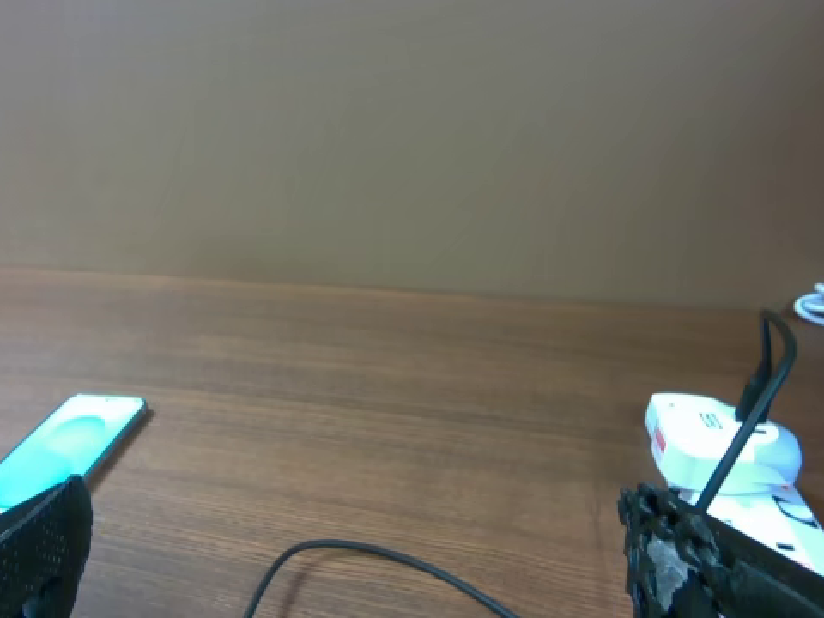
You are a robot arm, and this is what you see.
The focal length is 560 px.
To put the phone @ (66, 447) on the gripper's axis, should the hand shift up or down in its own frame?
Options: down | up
down
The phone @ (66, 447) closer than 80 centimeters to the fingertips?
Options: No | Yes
Yes
